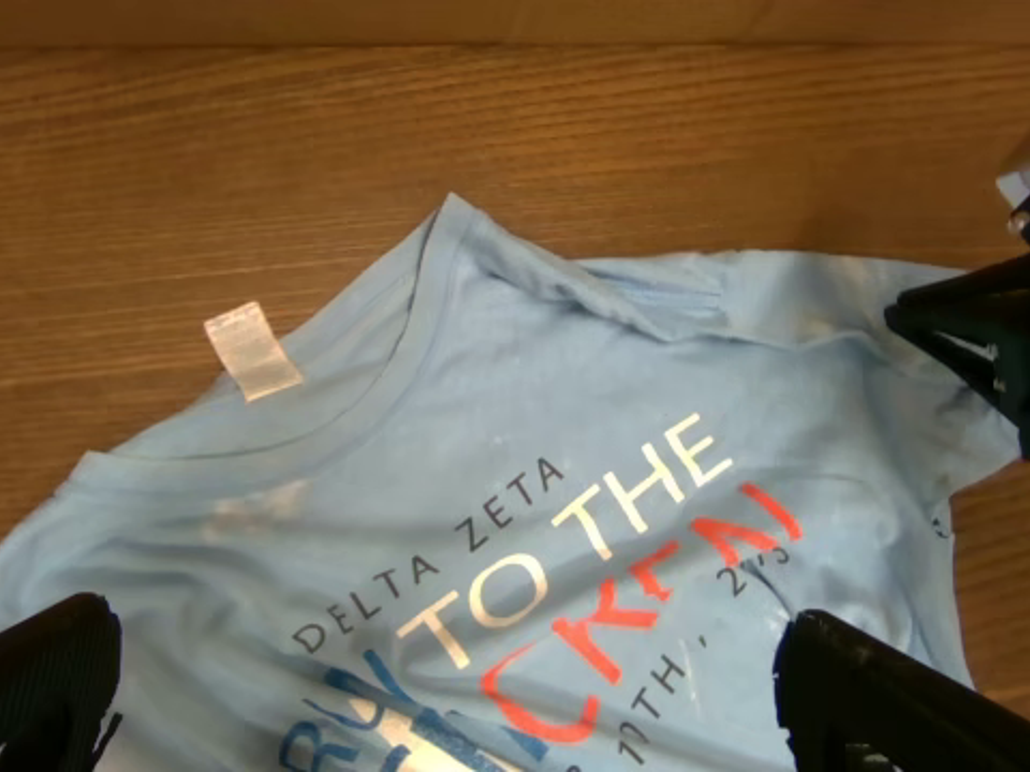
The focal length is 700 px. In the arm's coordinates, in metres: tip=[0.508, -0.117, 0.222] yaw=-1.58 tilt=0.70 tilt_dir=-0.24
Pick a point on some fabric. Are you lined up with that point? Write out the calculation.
Fabric: at (458, 560)
Where the gripper would land if lowered vertically: (351, 573)
Error right in the picture ≈ 0.048 m
Error up in the picture ≈ 0.006 m
Picture right, in the arm's axes = (cos(yaw), sin(yaw)) = (cos(-1.58), sin(-1.58)) = (-0.009, -1.000)
Picture up, in the arm's axes = (-sin(yaw), cos(yaw)) = (1.000, -0.009)
Move = error right * picture right + error up * picture up = 0.048 * (-0.009, -1.000) + 0.006 * (1.000, -0.009) = (0.006, -0.048) m
Target = tip + move = (0.508, -0.117) + (0.006, -0.048) = (0.514, -0.165) m
Distance to move = sqrt(0.006^2 + (-0.048)^2) = 0.048 m
Lined up (within 0.02 m)? 0.048 >= 0.02, so no
